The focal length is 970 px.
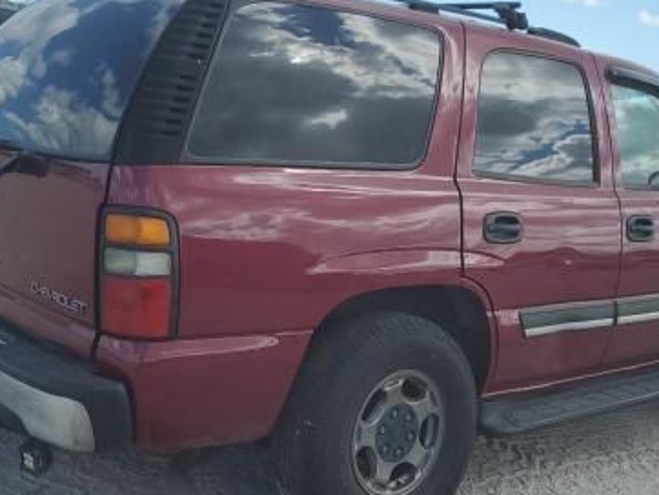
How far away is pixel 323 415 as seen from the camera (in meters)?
3.15

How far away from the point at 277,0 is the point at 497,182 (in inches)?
42.0

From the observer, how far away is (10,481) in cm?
365

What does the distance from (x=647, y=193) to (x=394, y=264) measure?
5.25 feet

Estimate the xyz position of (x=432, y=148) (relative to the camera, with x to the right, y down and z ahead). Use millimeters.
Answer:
(368, -354, 3458)

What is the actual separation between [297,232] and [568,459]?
2.14 m

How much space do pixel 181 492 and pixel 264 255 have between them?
0.84 m

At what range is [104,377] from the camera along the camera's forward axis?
286 cm

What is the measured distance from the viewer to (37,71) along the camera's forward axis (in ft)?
11.2

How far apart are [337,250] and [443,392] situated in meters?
0.73

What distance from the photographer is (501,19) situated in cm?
415

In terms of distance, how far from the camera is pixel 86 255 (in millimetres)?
2912

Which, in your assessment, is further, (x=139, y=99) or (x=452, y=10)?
(x=452, y=10)

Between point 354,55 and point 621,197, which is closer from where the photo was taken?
point 354,55

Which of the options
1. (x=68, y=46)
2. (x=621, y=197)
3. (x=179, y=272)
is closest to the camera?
(x=179, y=272)

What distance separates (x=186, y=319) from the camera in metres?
2.87

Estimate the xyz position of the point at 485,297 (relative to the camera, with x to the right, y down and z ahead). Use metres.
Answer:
(0.57, 0.18, 3.54)

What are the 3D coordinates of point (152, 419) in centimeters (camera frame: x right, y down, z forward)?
(-52, 51, 288)

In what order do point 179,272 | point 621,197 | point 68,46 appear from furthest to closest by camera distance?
1. point 621,197
2. point 68,46
3. point 179,272

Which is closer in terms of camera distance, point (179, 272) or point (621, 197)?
point (179, 272)

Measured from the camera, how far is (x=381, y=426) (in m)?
3.39

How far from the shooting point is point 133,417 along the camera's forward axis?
2.86 meters

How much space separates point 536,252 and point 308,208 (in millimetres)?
1070
